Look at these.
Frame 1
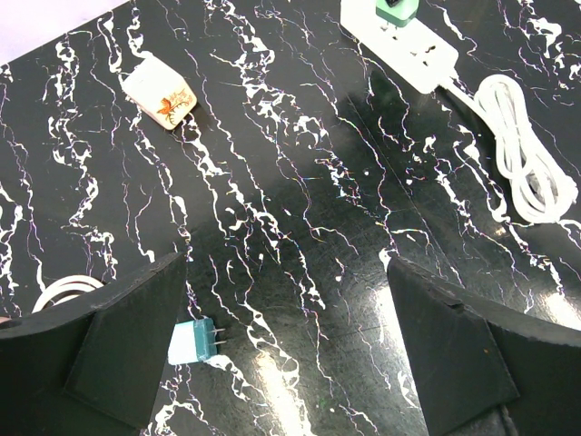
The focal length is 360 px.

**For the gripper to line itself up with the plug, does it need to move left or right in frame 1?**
left

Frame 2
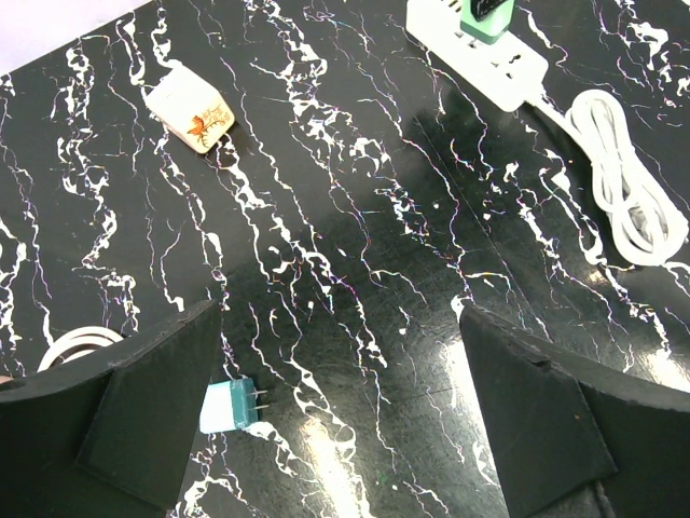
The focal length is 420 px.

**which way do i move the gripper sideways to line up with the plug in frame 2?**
right

